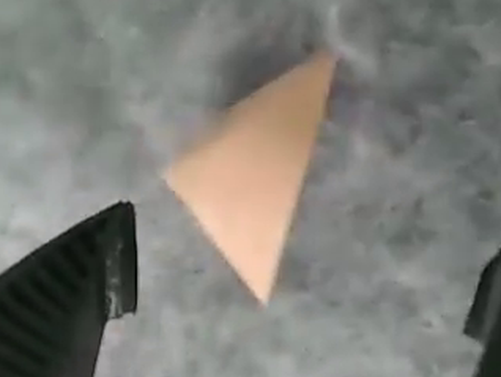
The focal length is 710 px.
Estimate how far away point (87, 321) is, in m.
0.10
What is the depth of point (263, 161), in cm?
12.7
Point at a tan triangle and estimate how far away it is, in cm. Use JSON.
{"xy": [240, 179], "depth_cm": 12.9}
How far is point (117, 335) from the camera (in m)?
0.15
